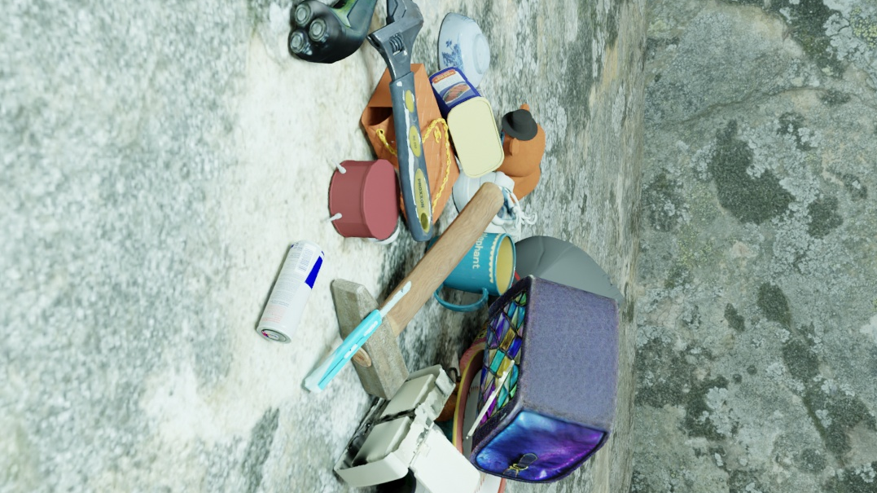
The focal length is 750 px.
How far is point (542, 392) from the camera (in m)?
0.841
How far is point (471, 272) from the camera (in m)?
0.940
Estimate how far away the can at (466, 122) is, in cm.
95.3
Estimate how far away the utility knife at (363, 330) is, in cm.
75.4
